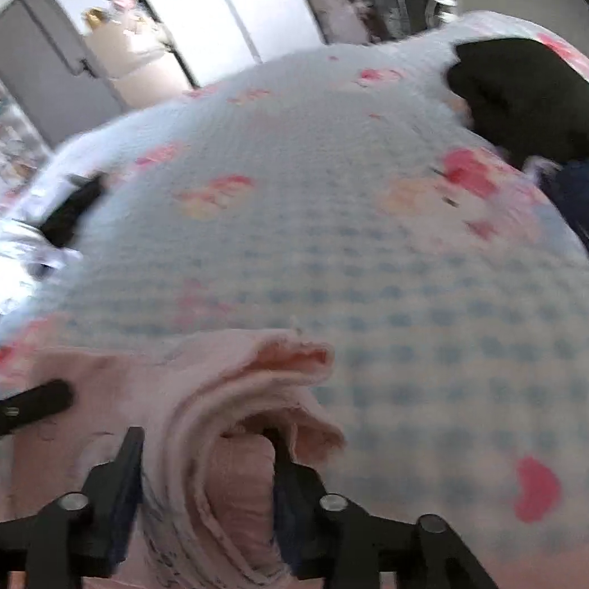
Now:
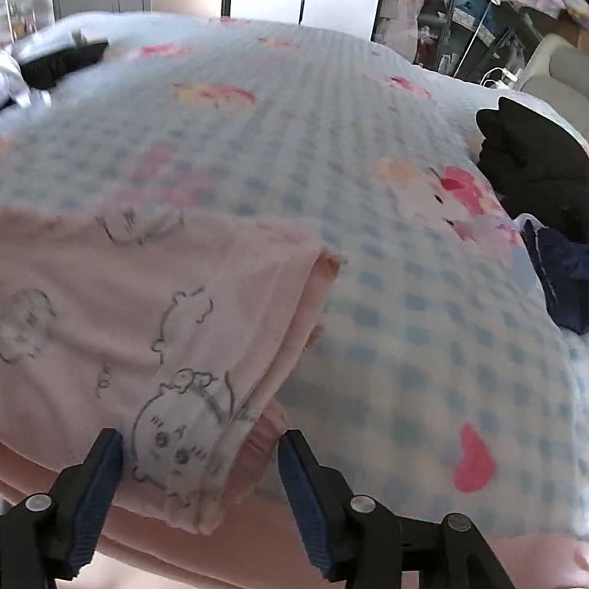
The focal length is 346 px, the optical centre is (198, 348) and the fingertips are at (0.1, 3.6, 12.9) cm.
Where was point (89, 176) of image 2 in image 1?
[140, 337]
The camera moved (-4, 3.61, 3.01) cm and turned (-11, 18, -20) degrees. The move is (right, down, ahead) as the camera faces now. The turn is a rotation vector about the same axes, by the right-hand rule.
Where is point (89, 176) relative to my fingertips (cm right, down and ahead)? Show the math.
Same point in image 1: (140, 337)
Lens distortion: too large to triangulate
Estimated depth ≈ 23.1 cm
Right of the camera ≈ -8.3 cm
Down from the camera ≈ -13.1 cm
From the fingertips = (right, down, depth) - fingertips = (-8.3, -13.1, 23.1) - (0.1, 3.6, 12.9) = (-8.4, -16.7, 10.2) cm
Would closing now pinch that exact spot? no
